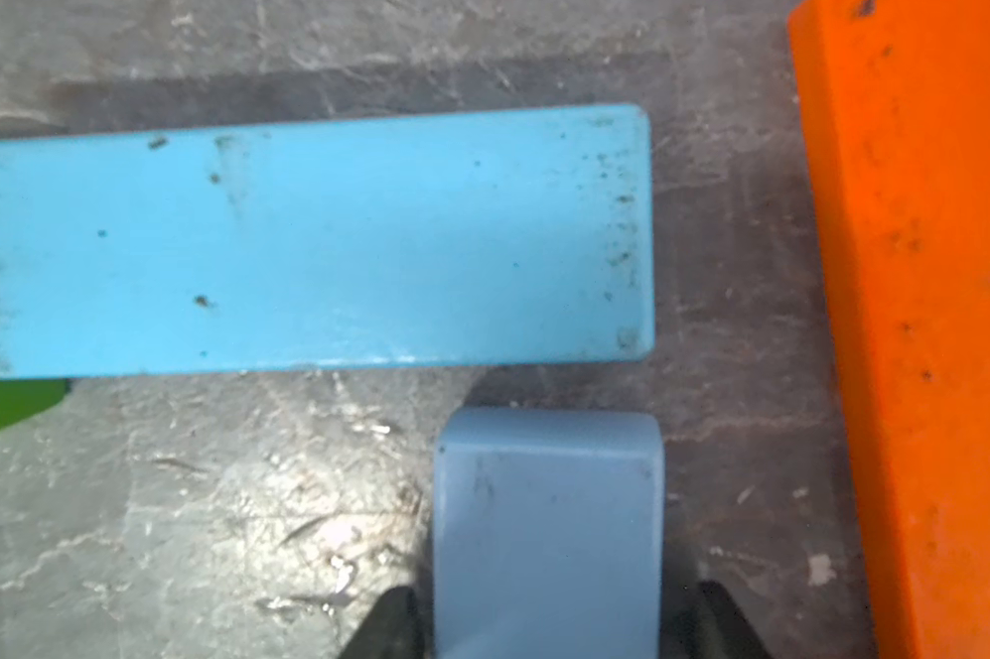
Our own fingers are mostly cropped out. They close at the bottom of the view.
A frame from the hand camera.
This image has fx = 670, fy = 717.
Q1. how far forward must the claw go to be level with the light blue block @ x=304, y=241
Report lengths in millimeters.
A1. Approx. 13 millimeters.

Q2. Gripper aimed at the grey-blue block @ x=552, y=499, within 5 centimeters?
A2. Yes.

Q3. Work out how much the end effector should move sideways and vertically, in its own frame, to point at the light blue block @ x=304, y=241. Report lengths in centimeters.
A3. Left 3.3 centimeters, up 5.2 centimeters.

